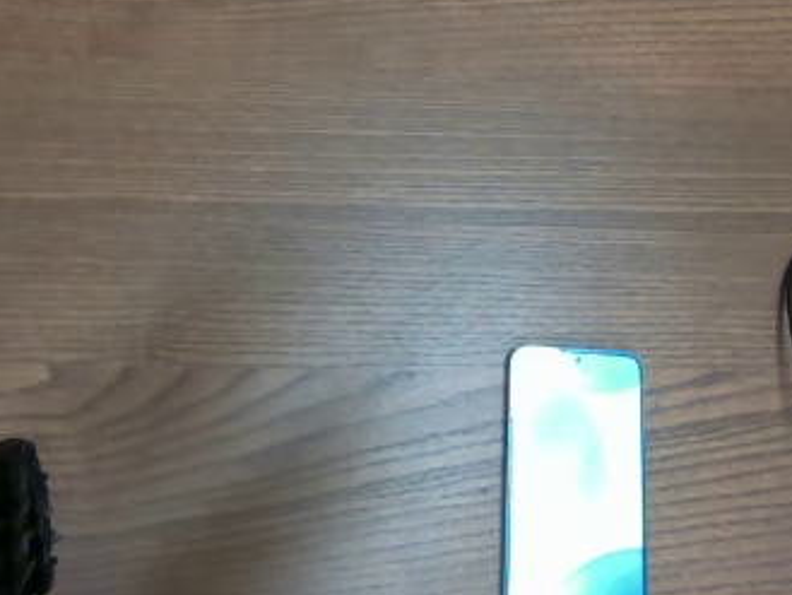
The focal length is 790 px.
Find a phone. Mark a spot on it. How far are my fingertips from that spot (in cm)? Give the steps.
Where the fingertips would meet: at (417, 483), depth ≈ 9.5 cm
Phone: at (576, 552), depth ≈ 40.4 cm
Forward = object depth - fingertip depth = 40.4 - 9.5 = 30.9 cm
Right of the fingertips ≈ 7.9 cm
Down from the fingertips ≈ 14.6 cm
Straight-line distance = √(forward² + right² + down²) = √(30.9² + 7.9² + 14.6²) = 35.1 cm
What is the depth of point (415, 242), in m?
0.444
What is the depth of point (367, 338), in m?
0.425
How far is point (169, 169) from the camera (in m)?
0.434
